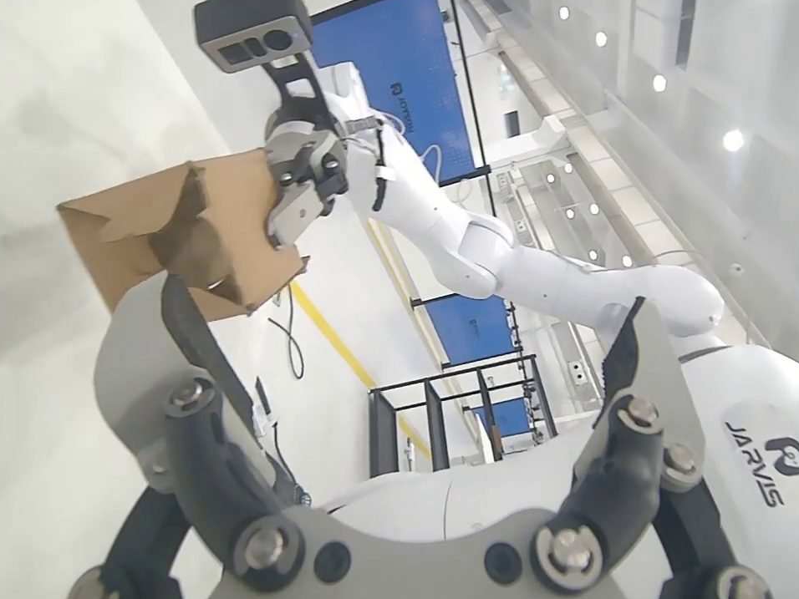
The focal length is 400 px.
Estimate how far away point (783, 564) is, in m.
0.274
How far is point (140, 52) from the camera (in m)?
0.425
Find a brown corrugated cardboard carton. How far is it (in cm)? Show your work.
Location: (192, 220)
Endpoints: (92, 278), (265, 222)
Size in pixels = √((265 - 92)² + (278 - 222)²) = 182 px
True size ≈ 9.3 cm
Depth = focal length · true size / size in pixels = 400 · 9.3 / 182 = 20.4 cm
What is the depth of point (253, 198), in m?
0.224
